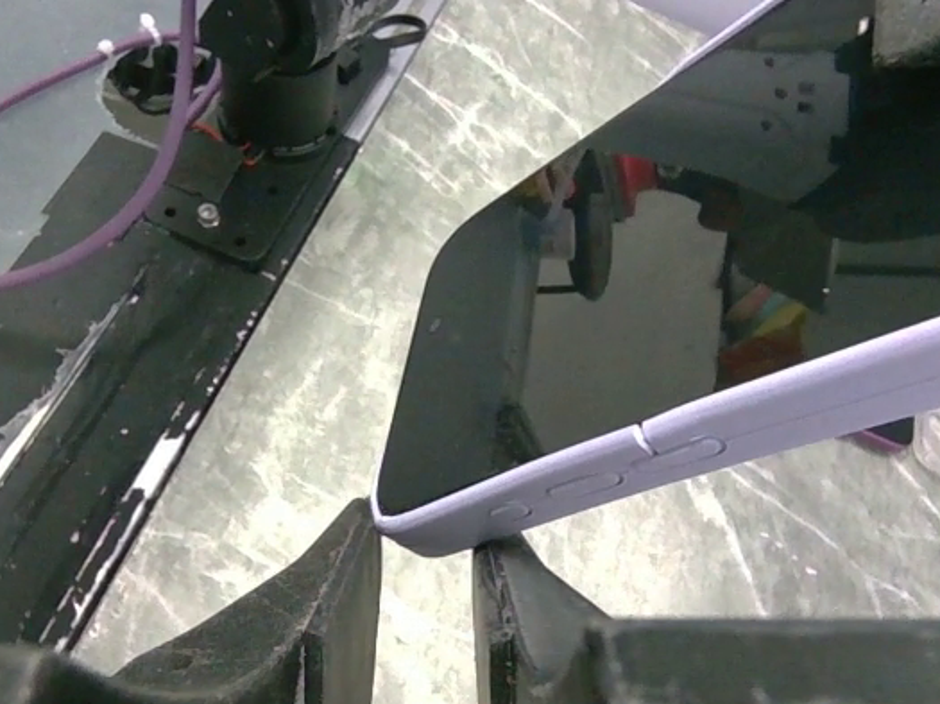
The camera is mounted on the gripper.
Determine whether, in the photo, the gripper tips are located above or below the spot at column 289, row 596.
above
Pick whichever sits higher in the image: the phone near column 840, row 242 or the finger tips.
the phone near column 840, row 242
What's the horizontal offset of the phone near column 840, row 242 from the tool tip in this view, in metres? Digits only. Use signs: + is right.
0.047
